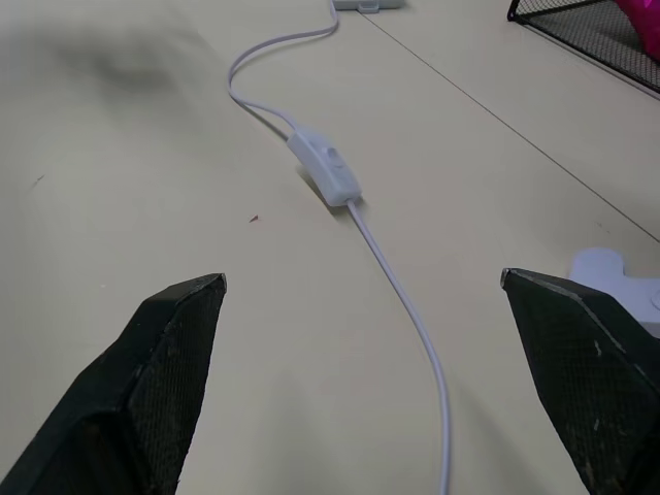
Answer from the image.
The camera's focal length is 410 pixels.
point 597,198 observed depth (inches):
11.1
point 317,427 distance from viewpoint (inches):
6.5
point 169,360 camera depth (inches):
2.7
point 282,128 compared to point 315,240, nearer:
point 315,240
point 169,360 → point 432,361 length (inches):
5.8
